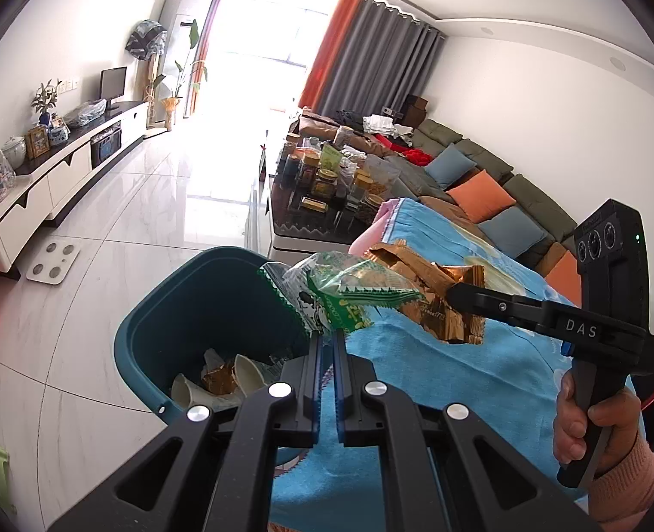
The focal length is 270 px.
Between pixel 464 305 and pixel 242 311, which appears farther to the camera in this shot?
pixel 242 311

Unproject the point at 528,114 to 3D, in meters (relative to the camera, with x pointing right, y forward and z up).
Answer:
(1.852, 1.587, 1.396)

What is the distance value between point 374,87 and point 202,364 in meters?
3.825

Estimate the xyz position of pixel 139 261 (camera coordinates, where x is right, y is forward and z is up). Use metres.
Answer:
(-0.874, 1.009, 0.025)

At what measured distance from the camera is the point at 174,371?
27.9cm

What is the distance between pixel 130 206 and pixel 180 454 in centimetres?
172.3

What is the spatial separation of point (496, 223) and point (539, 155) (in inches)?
34.85

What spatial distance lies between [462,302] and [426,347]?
0.188ft

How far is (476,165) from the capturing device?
1925mm

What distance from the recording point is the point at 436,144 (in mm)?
2405

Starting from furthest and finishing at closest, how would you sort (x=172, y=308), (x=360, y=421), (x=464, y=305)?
(x=172, y=308), (x=464, y=305), (x=360, y=421)

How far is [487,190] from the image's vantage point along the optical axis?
5.543 feet

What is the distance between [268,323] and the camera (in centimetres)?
32.4

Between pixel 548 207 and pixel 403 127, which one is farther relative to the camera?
pixel 403 127

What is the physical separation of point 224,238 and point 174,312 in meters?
1.186

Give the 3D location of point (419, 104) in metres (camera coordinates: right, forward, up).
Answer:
(1.241, 2.915, 2.169)

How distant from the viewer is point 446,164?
2058 millimetres

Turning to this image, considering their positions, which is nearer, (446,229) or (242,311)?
(242,311)

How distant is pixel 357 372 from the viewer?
0.290ft

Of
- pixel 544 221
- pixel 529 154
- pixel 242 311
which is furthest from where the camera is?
pixel 529 154

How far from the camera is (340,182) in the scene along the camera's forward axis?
1.059 meters

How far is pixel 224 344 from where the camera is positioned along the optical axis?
14.08 inches

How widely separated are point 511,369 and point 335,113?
3462mm
